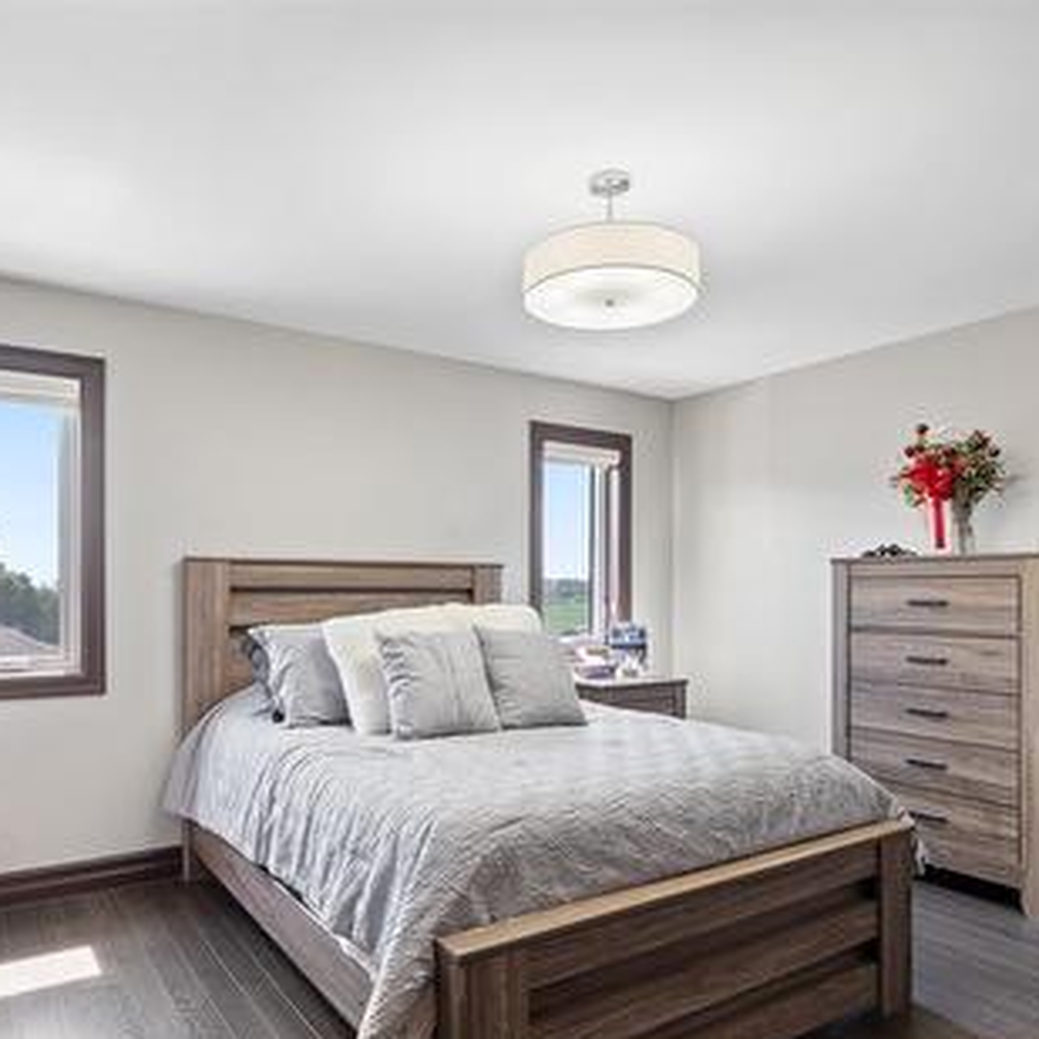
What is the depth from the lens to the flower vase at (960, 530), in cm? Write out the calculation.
Edges: (957, 501), (964, 554)
True span across the line of sight ≈ 23.6 cm
Apparent span = sqrt((964 - 957)^2 + (554 - 501)^2) = 53 px
Focal length ≈ 830 px
Distance from the camera = focal length * true span / apparent span = 830 * 23.6 / 53 = 369.6 cm
